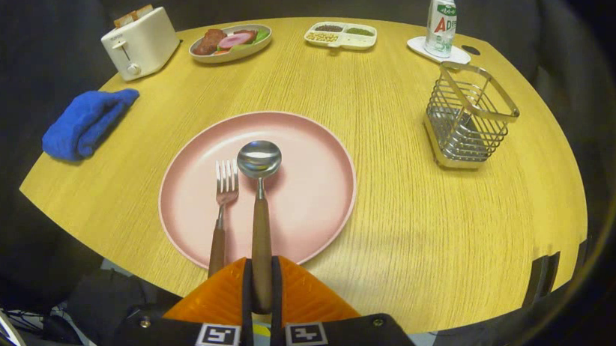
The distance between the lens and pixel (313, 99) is 351 millimetres.
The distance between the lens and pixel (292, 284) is 111 millimetres.
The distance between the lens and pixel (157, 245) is 219 millimetres.
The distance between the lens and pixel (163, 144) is 311 millimetres.
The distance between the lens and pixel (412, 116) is 317 millimetres.
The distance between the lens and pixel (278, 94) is 365 millimetres.
